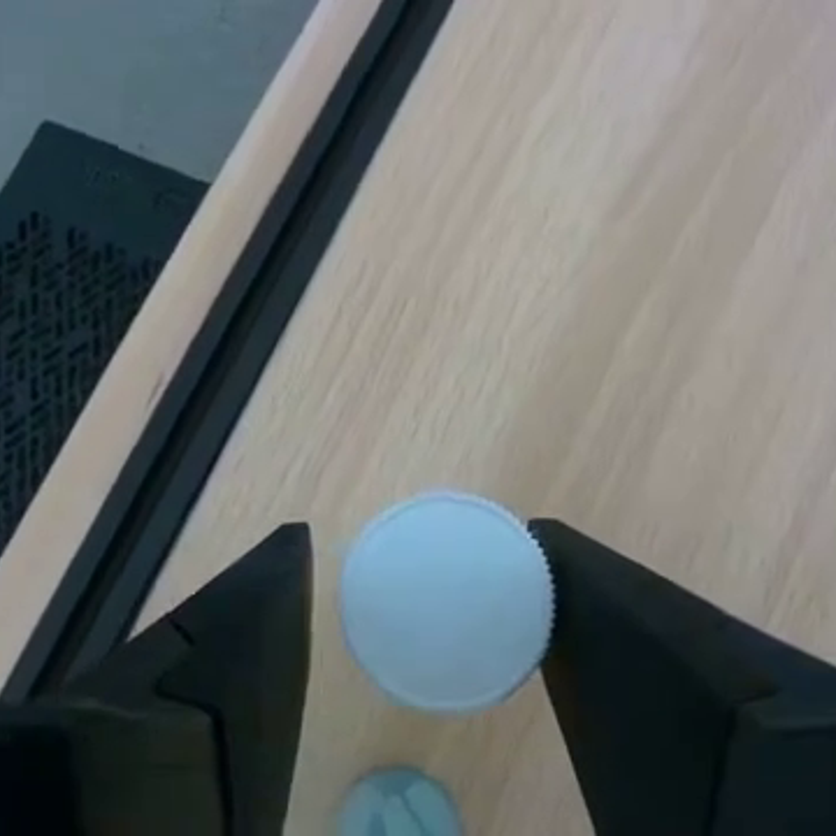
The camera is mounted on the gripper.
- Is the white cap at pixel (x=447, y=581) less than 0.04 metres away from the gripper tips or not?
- yep
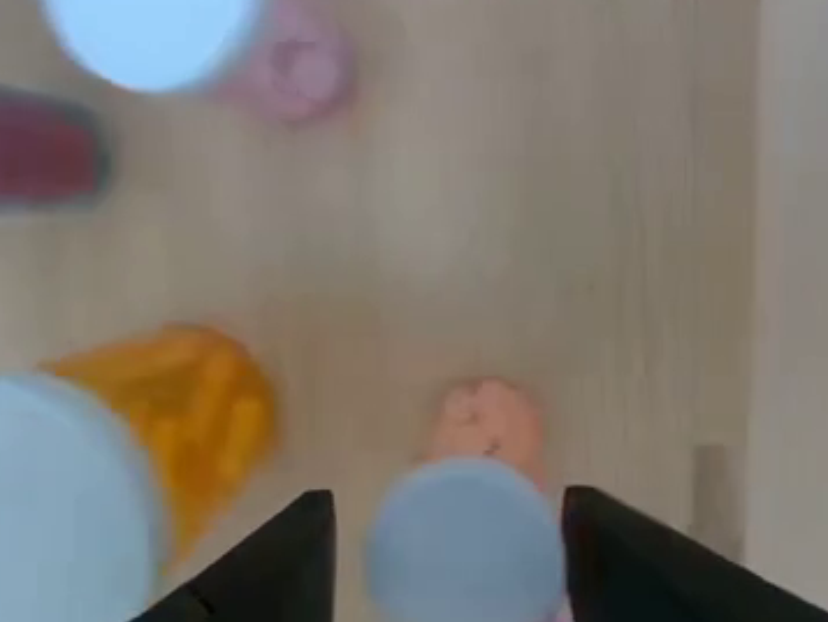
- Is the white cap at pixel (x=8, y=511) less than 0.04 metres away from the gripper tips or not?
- nope
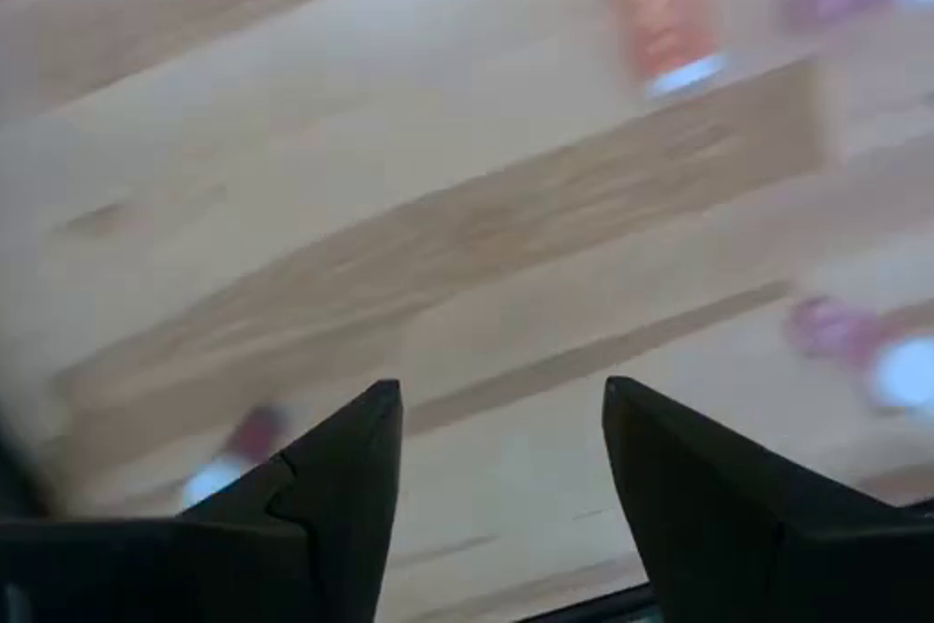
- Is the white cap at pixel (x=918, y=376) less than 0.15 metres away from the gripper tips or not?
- nope
